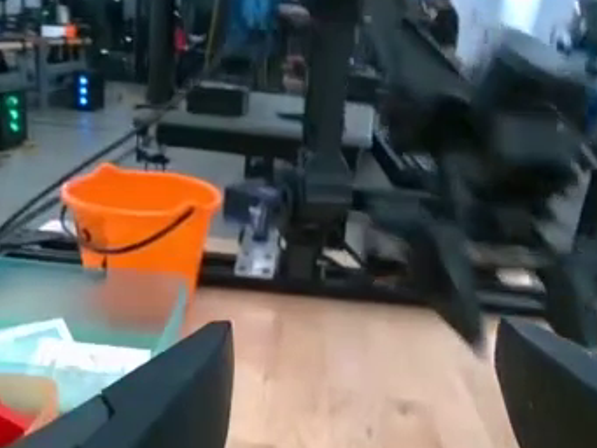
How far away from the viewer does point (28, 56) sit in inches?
189.17

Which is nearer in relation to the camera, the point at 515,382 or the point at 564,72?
the point at 515,382

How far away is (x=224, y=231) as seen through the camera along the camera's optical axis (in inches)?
35.14

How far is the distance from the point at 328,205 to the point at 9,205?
319.7 cm

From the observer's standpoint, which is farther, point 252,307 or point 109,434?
point 252,307

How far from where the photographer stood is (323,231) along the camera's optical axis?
72.1cm

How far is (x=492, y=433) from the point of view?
0.488 m

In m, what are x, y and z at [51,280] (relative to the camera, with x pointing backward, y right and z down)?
(-0.574, -0.249, 0.058)

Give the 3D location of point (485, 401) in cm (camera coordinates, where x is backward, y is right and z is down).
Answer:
(-53.1, 17.9, 16.9)

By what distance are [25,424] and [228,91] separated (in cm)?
86.3

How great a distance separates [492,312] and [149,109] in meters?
0.763

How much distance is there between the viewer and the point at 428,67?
1.605ft

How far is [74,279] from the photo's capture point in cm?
57.3

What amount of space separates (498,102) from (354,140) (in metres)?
0.769

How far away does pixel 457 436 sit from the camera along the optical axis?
0.478 metres

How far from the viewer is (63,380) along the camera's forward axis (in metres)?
0.419

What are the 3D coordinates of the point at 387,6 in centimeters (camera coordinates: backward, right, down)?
(-52.6, 8.3, -20.1)

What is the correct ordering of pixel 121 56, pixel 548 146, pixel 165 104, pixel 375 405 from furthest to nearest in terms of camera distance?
pixel 121 56 → pixel 165 104 → pixel 375 405 → pixel 548 146

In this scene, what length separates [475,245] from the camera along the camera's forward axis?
36.7 cm

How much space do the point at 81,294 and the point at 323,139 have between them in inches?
12.49

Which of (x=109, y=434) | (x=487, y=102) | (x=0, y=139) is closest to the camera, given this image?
(x=109, y=434)

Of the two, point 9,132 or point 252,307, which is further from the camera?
point 9,132

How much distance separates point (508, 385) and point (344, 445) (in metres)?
0.385
